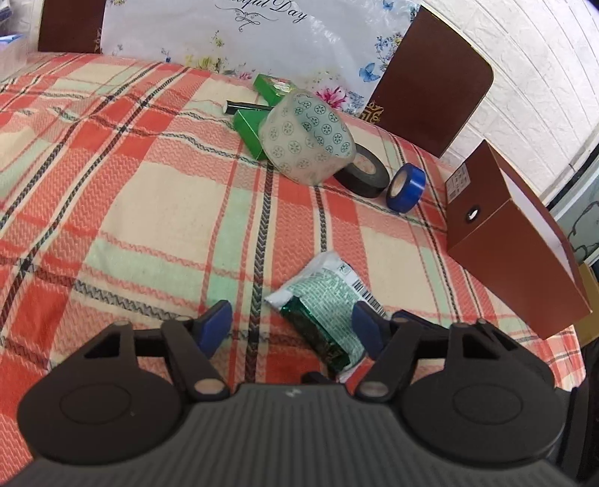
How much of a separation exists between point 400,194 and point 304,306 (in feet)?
0.583

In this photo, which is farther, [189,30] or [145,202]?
[189,30]

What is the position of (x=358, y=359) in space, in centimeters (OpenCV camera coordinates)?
(3.7, 6.5, 14.1)

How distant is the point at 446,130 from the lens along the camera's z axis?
1.441ft

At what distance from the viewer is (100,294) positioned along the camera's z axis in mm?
124

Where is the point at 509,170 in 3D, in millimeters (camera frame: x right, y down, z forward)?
(337, -109, 322)

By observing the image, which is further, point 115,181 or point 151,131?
point 151,131

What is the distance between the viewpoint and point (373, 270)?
0.716ft

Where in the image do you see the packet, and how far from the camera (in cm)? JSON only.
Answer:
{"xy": [325, 304], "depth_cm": 15.2}

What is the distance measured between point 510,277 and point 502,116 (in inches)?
15.48

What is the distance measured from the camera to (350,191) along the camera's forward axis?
0.913 feet

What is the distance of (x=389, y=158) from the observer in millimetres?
361

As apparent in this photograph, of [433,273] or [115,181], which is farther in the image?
[433,273]

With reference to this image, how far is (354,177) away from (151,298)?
0.214 metres

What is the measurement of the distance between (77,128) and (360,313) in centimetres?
26.6

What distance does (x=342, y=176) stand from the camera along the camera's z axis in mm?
275

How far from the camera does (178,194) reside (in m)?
0.187

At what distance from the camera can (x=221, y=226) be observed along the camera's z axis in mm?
185

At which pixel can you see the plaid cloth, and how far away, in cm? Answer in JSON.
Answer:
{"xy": [149, 195], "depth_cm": 17.7}
